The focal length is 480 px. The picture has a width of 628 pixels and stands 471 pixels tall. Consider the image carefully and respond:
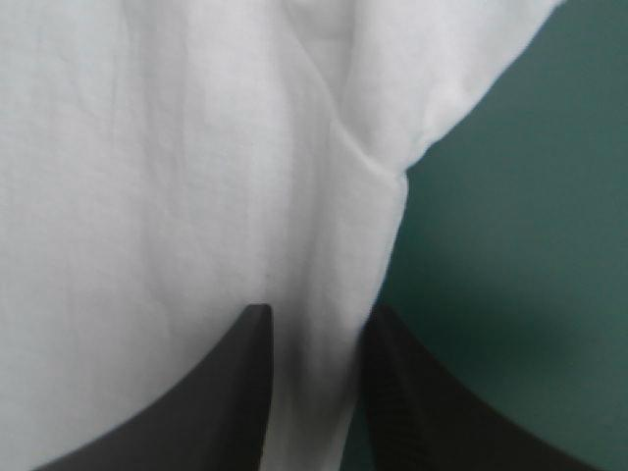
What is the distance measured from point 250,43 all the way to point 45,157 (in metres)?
0.062

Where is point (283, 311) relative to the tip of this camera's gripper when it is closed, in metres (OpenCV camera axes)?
(-0.009, -0.007, 0.003)

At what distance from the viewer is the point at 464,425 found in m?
0.071

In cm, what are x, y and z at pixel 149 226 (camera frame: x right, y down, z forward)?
(-4.3, 0.4, 12.8)

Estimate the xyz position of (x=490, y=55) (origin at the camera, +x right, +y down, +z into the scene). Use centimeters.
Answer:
(4.0, -3.5, 11.0)

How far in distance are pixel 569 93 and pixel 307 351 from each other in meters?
0.089

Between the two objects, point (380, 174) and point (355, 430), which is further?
point (355, 430)

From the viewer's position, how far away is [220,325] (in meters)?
0.127

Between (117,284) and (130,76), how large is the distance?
0.181 ft

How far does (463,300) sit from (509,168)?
3.5cm

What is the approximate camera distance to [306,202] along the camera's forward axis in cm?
11.7

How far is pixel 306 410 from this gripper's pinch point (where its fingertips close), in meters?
0.019

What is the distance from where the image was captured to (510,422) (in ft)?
0.238

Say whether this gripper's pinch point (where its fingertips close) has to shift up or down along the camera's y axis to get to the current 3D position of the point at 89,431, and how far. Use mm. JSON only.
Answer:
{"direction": "down", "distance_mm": 28}

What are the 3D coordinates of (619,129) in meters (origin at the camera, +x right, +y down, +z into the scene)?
(0.072, -0.020, 0.115)

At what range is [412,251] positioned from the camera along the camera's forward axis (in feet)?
0.402

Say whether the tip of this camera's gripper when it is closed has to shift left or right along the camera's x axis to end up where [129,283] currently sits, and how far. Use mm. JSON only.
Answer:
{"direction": "left", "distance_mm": 50}

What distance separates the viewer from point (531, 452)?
6.4 cm

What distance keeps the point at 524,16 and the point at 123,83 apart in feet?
0.331

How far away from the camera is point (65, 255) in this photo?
13.1 cm

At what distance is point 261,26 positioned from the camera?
12.3 cm

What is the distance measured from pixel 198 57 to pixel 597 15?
0.318ft

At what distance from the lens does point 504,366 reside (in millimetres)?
122
